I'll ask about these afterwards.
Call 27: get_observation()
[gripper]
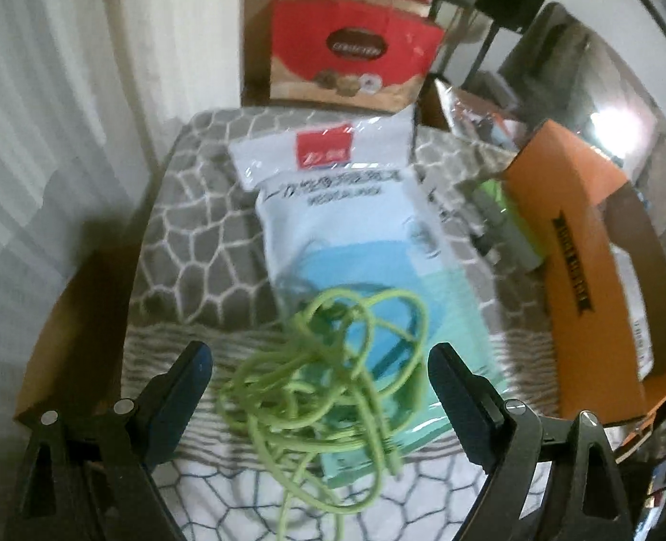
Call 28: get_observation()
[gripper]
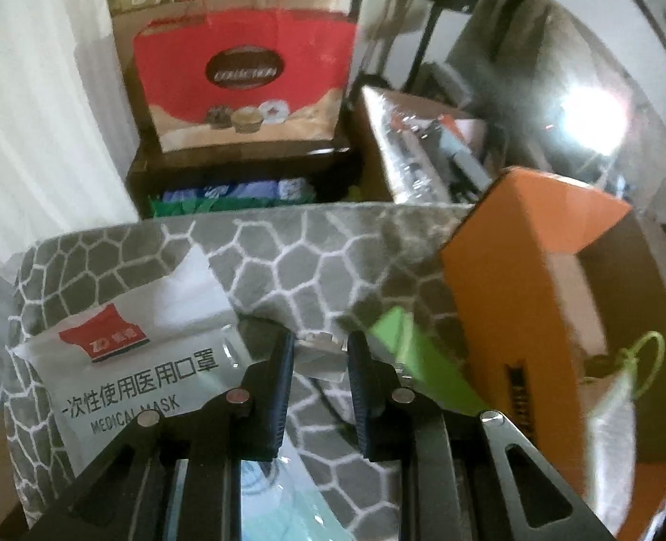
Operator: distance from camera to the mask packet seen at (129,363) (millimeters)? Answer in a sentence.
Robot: Measured from the camera, the mask packet seen at (129,363) is 129 millimetres away.
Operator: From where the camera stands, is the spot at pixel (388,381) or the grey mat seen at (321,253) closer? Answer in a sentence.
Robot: Of the spot at pixel (388,381) and the grey mat seen at (321,253), nearest the camera position is the spot at pixel (388,381).
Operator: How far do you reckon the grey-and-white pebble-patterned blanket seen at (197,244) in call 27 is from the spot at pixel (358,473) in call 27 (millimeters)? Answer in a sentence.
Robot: The 3D distance between the grey-and-white pebble-patterned blanket seen at (197,244) in call 27 and the spot at pixel (358,473) in call 27 comes to 191 millimetres.
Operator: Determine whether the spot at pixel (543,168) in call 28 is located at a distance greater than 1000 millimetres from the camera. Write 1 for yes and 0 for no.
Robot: 0
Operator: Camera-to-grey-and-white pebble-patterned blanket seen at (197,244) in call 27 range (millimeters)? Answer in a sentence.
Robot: The grey-and-white pebble-patterned blanket seen at (197,244) in call 27 sits 204 millimetres from the camera.
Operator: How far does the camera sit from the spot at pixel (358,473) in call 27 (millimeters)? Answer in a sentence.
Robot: The spot at pixel (358,473) in call 27 appears at a camera distance of 145 millimetres.
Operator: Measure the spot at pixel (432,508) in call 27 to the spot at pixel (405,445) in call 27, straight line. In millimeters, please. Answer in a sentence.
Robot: The distance separating the spot at pixel (432,508) in call 27 and the spot at pixel (405,445) in call 27 is roughly 63 millimetres.
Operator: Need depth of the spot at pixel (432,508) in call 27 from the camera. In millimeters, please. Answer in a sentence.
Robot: The camera sees the spot at pixel (432,508) in call 27 at a depth of 147 millimetres.
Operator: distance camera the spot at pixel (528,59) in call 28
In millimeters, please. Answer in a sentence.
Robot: The scene depth at the spot at pixel (528,59) in call 28 is 536 millimetres.
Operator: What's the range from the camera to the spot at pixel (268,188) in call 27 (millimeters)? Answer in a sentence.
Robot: The spot at pixel (268,188) in call 27 has a depth from the camera of 207 millimetres.
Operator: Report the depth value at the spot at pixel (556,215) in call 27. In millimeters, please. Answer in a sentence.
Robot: The camera's distance to the spot at pixel (556,215) in call 27 comes out to 225 millimetres.
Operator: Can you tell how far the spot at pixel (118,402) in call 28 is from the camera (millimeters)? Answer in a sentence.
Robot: Measured from the camera, the spot at pixel (118,402) in call 28 is 114 millimetres away.
